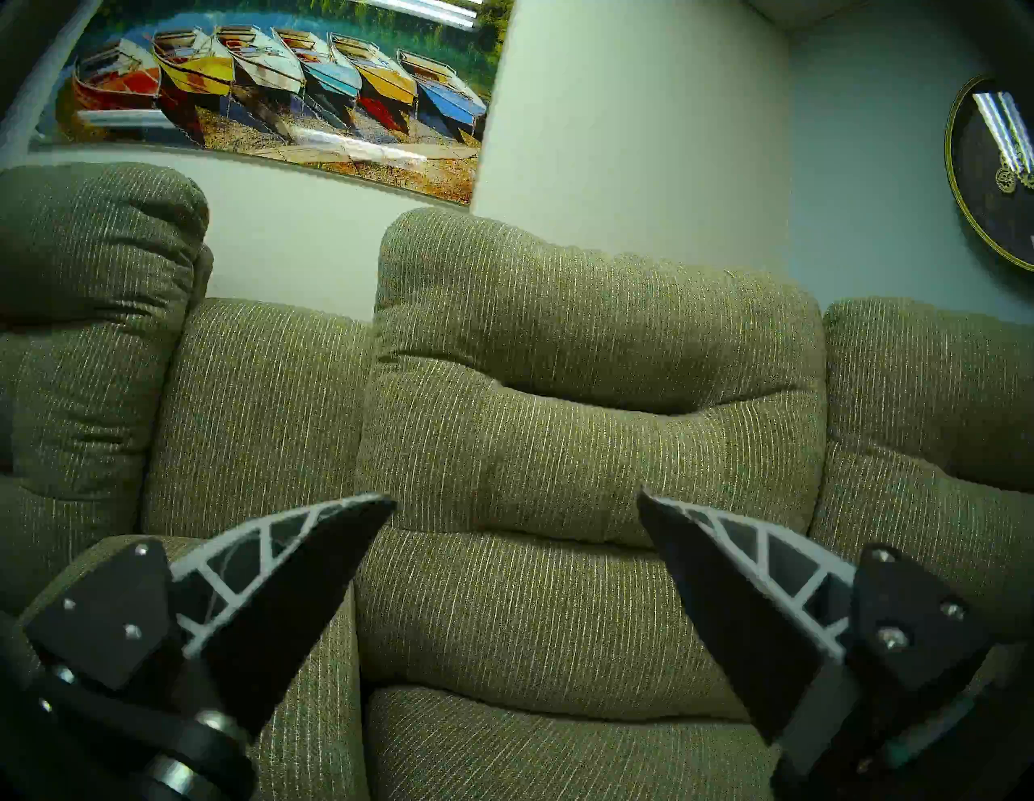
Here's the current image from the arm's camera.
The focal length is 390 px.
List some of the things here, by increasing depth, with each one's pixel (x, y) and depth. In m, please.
- green fabric couch: [514, 630]; 0.446 m
- boat picture: [269, 63]; 0.722 m
- boat picture: [325, 68]; 0.767 m
- boat picture: [387, 90]; 0.821 m
- boat picture: [449, 95]; 0.867 m

